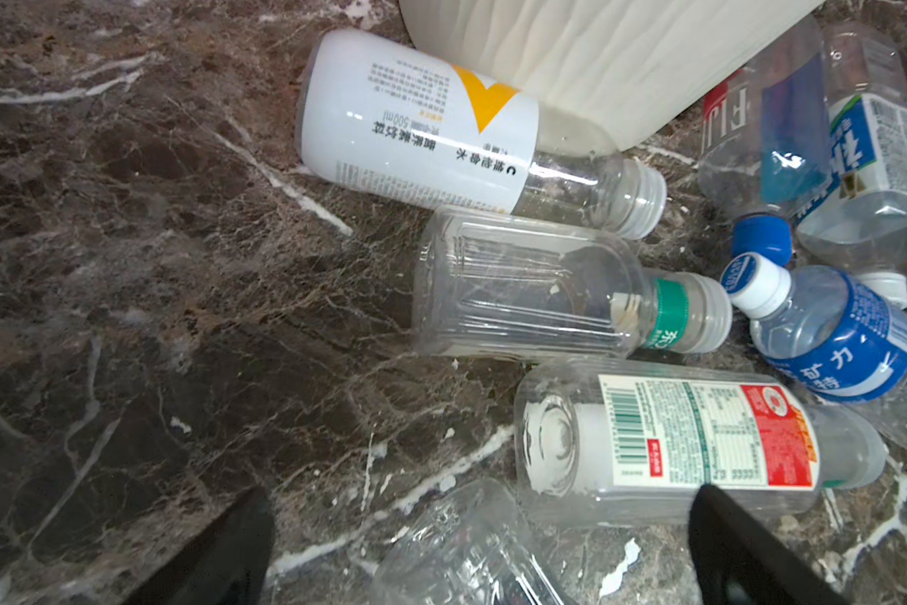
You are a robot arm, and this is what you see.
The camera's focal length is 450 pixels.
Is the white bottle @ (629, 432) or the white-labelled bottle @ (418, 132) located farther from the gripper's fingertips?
The white-labelled bottle
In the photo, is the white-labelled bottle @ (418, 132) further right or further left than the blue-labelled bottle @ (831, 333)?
Left
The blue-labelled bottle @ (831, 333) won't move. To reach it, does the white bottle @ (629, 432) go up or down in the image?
Up
